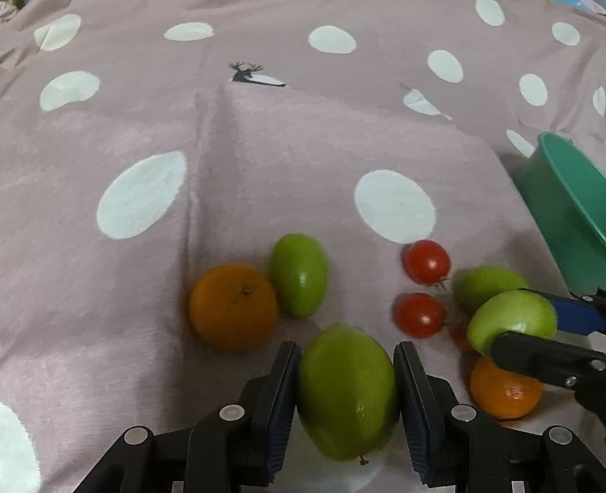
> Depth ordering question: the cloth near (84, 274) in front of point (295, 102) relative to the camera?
yes
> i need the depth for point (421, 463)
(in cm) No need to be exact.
7 cm
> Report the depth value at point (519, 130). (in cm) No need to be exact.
45 cm
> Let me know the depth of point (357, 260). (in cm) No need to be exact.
22 cm
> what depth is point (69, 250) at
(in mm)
167 mm
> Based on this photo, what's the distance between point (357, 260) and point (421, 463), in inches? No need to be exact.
6 in
